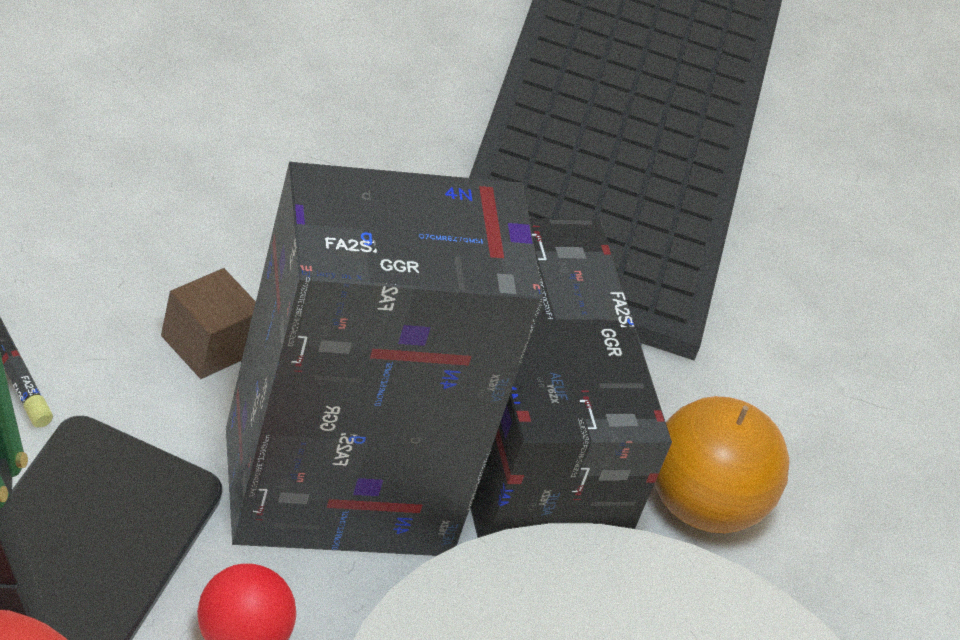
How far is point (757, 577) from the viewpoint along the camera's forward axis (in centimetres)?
110.8

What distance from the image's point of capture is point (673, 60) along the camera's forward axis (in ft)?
4.448

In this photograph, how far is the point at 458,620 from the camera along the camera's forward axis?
3.501 feet

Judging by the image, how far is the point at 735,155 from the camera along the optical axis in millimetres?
1315

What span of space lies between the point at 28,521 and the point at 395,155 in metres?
0.309

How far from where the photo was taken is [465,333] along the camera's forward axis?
1.003 metres

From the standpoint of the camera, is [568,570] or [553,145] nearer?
[568,570]

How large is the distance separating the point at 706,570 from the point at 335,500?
165 millimetres

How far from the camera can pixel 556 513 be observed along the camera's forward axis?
1.099 m

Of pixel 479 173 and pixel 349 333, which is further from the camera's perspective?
pixel 479 173

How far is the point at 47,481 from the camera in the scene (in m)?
1.075

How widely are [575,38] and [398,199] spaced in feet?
1.189

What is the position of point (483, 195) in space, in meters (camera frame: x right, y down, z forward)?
(0.001, -0.050, 1.026)

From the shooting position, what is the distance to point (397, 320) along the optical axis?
994mm

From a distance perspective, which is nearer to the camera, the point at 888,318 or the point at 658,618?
the point at 658,618

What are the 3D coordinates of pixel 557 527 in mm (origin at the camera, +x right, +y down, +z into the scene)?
(33, 89, 1102)

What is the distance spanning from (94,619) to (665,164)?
41.1 cm

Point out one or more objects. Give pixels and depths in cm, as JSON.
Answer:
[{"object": "ball", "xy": [246, 605], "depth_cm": 101.7}]
